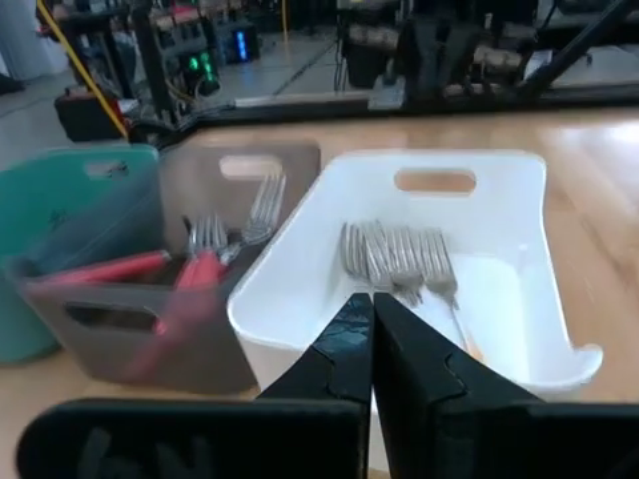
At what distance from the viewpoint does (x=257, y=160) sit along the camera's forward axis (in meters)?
0.369

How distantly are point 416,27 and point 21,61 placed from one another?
652.3 cm

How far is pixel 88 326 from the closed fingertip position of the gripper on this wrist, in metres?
0.182

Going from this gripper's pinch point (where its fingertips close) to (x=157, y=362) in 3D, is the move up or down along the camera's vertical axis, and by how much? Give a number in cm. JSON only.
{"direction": "down", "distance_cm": 4.7}

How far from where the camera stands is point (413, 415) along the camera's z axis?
0.070 meters

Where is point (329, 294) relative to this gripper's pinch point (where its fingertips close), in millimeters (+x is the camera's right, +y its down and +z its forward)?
(-5, 17, 183)

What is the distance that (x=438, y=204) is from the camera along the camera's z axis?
31.3 centimetres

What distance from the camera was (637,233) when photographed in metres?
0.331

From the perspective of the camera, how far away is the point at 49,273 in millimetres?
264

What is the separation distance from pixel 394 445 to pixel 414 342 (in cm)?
2.3

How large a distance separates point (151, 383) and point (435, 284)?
190 mm

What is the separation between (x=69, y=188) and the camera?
1.387 feet

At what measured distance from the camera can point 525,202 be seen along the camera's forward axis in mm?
278

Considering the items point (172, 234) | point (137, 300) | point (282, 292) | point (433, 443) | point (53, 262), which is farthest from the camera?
point (172, 234)

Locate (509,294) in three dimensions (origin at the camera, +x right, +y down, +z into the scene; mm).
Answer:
(126, 37, 284)

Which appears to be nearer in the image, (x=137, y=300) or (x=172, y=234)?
(x=137, y=300)

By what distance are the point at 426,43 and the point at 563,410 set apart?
16.88 inches

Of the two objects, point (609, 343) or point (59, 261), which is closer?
point (609, 343)

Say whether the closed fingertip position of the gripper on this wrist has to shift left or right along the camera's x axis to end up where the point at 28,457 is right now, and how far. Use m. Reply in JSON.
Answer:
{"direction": "left", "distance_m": 0.037}

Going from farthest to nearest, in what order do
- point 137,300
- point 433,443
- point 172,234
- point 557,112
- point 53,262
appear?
point 557,112 > point 172,234 > point 53,262 > point 137,300 > point 433,443

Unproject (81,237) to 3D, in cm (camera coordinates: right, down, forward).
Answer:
(-16.1, -0.1, 29.4)

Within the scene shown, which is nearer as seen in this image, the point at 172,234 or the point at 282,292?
the point at 282,292

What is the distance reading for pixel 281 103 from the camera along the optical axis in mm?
746

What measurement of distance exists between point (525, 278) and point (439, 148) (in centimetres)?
28.1

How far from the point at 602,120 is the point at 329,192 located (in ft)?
1.506

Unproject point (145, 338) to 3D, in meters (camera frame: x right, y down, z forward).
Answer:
(-0.090, 0.051, 0.224)

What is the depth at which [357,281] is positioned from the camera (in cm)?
29.8
